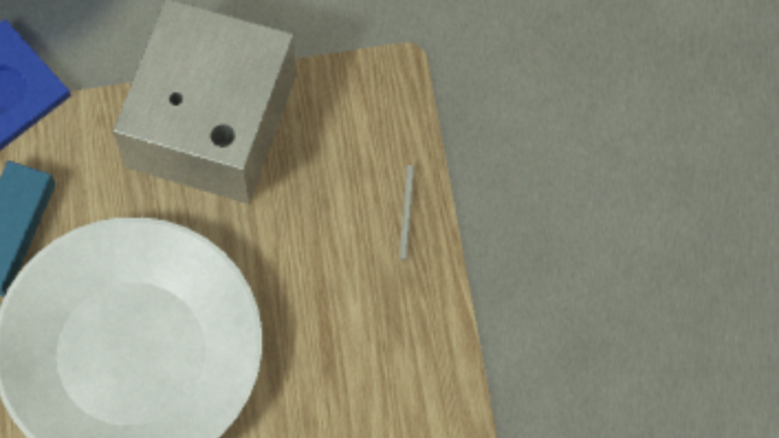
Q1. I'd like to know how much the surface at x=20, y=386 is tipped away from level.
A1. 33°

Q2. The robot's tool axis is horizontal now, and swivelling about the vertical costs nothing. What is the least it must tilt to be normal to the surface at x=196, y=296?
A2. 63°

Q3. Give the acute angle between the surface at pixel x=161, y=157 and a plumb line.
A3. 1°

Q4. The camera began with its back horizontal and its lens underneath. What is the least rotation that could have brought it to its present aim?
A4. 21°

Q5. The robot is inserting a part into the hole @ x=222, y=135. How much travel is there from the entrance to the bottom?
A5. 1.0 in

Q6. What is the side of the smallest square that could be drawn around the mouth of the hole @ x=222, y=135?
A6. 0.6 in

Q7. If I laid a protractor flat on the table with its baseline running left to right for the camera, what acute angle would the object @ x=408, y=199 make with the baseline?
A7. 85°

